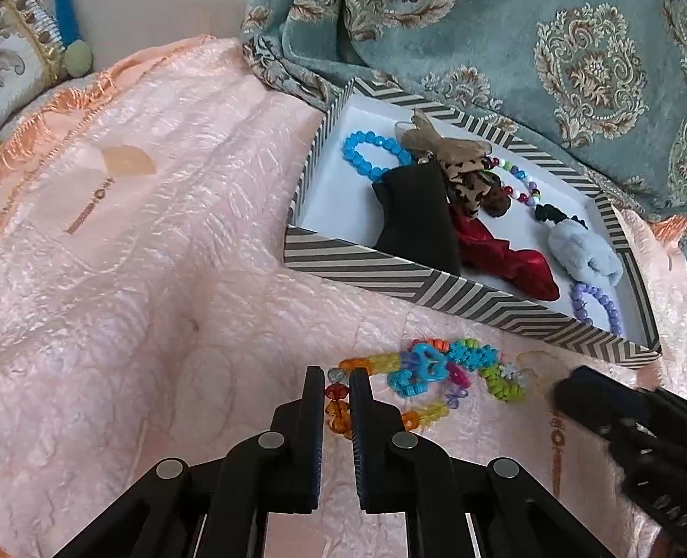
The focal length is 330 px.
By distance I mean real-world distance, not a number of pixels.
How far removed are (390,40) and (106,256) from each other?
392 millimetres

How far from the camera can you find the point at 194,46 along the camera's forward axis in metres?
0.34

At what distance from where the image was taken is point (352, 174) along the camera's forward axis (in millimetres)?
248

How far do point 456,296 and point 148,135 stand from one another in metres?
0.28

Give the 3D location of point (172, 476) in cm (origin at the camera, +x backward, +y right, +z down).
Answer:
(-5.8, -4.0, 4.5)

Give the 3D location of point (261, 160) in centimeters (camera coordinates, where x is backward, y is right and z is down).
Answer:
(-22.0, -5.8, -8.5)

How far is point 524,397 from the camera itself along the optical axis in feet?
0.56

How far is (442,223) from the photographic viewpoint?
0.17m

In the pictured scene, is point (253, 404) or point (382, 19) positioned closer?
point (253, 404)

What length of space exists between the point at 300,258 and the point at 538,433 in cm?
17.8

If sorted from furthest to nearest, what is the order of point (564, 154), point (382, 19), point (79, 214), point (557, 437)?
point (564, 154)
point (382, 19)
point (79, 214)
point (557, 437)

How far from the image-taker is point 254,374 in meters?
0.15

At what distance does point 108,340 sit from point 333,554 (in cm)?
13.7

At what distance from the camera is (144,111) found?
25.3 cm

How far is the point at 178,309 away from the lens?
0.473ft

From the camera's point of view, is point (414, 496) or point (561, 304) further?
point (561, 304)

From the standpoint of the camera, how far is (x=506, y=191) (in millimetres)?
284

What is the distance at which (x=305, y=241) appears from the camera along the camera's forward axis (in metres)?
0.16

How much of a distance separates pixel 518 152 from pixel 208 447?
15.15 inches

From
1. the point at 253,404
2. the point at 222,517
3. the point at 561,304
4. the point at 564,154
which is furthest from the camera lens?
the point at 564,154

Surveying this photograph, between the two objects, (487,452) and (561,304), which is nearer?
(487,452)

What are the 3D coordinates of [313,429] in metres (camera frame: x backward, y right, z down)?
(-0.081, -0.008, 0.040)

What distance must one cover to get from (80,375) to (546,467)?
25.4 cm
